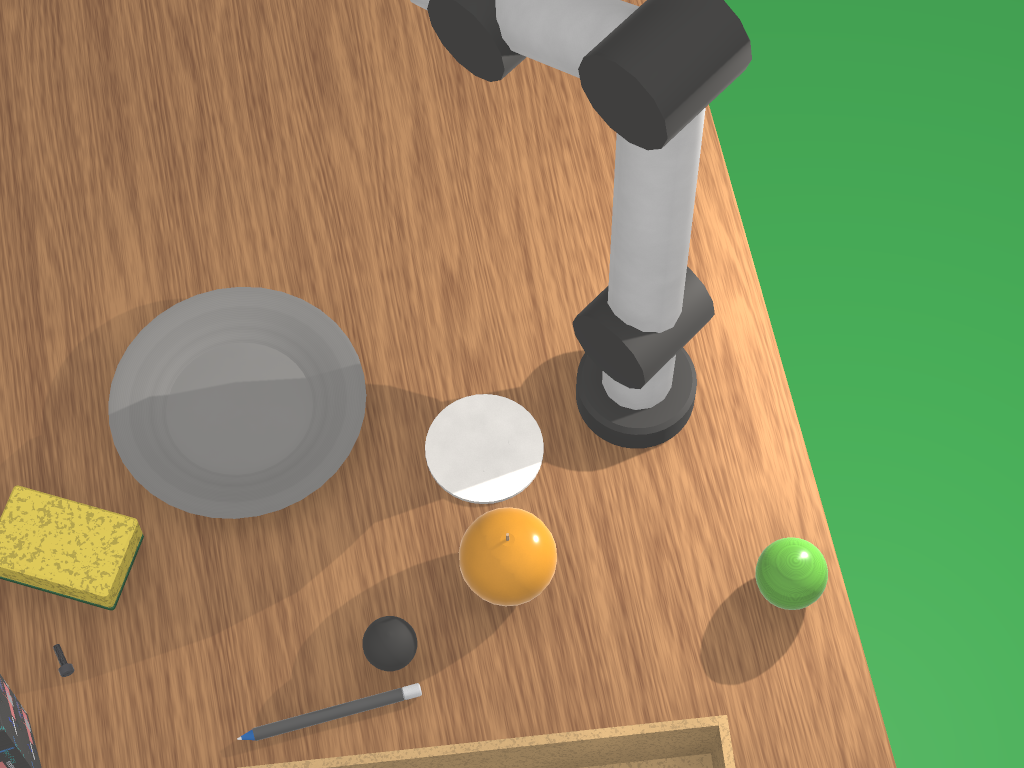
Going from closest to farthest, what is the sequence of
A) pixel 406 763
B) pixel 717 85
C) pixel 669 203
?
1. pixel 717 85
2. pixel 669 203
3. pixel 406 763

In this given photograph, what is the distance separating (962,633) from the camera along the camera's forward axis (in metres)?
2.483

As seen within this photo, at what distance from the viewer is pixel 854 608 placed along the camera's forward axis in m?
2.497

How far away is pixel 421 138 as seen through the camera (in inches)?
74.69

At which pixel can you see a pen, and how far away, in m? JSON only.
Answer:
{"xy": [333, 713], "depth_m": 1.654}

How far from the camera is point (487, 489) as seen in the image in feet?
5.718

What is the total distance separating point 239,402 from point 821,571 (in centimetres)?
49.7

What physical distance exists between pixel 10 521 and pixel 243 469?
0.190m

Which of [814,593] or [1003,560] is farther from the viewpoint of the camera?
[1003,560]

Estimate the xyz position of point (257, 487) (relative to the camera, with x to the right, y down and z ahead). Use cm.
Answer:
(-20.6, 8.4, 173.7)

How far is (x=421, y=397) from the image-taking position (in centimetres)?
178.4

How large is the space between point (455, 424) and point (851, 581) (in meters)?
0.888

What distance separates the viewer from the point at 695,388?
1752 mm

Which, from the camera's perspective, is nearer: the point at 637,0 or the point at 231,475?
the point at 231,475

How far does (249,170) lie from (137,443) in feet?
0.921

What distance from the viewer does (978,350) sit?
2.645 metres

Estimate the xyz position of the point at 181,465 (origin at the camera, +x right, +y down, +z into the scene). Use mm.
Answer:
(-270, 67, 1750)

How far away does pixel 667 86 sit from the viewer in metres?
1.317

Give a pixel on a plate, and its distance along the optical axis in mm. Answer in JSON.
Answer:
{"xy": [237, 402], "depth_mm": 1778}
